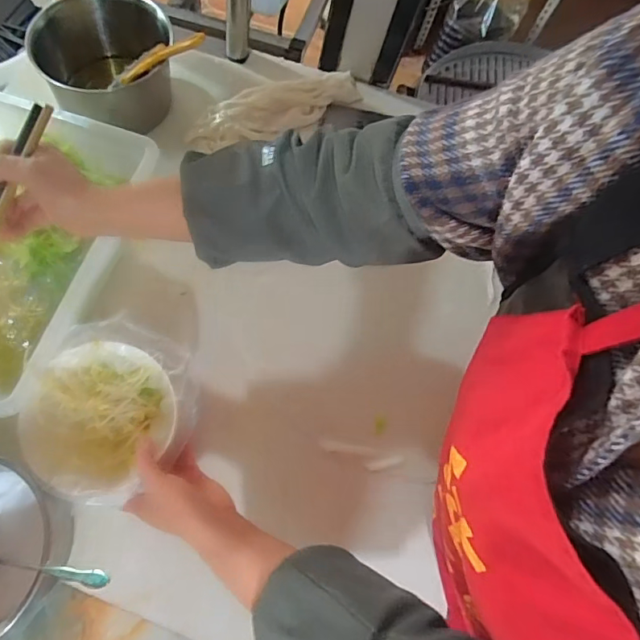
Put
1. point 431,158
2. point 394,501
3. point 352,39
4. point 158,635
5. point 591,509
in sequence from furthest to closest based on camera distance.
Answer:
point 352,39, point 394,501, point 158,635, point 431,158, point 591,509

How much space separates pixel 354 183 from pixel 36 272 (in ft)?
1.348

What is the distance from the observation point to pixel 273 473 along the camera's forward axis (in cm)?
52.4

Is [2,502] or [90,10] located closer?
[2,502]

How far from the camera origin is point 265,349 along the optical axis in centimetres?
57.5

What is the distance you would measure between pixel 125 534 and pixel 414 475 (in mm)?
328

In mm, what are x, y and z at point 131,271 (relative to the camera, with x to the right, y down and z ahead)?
(-244, -62, 568)

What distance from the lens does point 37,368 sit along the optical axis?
0.421 metres

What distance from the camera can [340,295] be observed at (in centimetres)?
60.9

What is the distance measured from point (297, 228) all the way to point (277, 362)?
0.224 m

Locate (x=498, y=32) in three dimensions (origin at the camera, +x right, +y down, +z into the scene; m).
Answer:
(0.613, -1.022, 1.776)

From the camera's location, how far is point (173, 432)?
0.445m

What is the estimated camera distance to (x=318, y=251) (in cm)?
41.2

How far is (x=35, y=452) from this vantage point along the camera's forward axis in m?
0.422

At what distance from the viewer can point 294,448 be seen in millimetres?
538

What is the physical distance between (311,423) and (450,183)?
334mm

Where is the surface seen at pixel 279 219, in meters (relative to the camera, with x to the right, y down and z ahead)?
(-0.037, -0.085, 0.393)

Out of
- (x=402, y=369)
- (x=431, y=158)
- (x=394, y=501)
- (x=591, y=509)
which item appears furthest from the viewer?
(x=402, y=369)

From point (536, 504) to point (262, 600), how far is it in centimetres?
23.3

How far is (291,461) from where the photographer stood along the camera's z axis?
0.533m

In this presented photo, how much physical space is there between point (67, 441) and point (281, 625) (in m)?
0.269

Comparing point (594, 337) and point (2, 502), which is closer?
point (594, 337)

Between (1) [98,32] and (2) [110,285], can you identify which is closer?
(2) [110,285]
